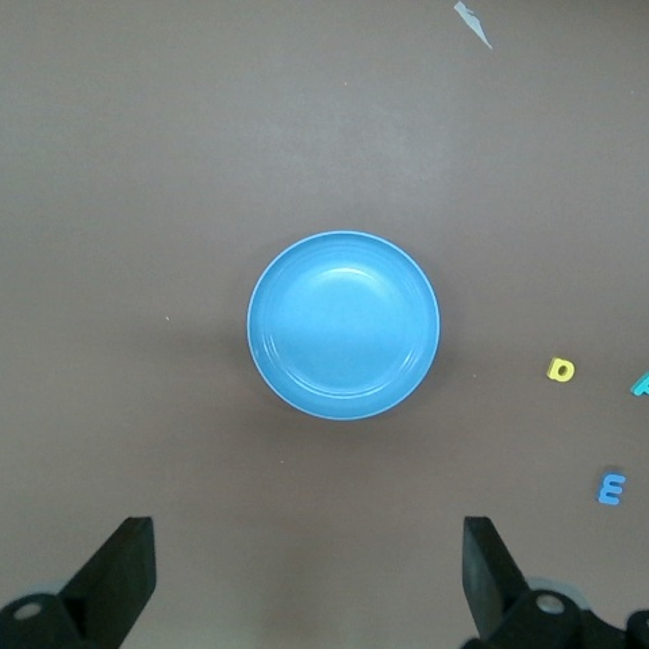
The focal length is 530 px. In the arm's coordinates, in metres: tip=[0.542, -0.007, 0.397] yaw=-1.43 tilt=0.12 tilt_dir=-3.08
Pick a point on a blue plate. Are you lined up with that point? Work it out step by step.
Blue plate: pixel (344, 307)
Spot straight below the gripper: (337, 310)
Gap right in the image ≈ 0.007 m
Gap up in the image ≈ 0.002 m
Image right, in the arm's axes = (cos(yaw), sin(yaw)) = (cos(-1.43), sin(-1.43)) = (0.140, -0.990)
Image up, in the arm's axes = (-sin(yaw), cos(yaw)) = (0.990, 0.140)
Move = gap right · image right + gap up · image up = 0.007 · (0.140, -0.990) + 0.002 · (0.990, 0.140) = (0.003, -0.007) m
Goal = tip + move = (0.542, -0.007) + (0.003, -0.007) = (0.545, -0.014) m
Distance to move = √(0.003² + (-0.007)²) = 0.008 m
Lined up (within 0.02 m)? 0.008 < 0.02, so yes
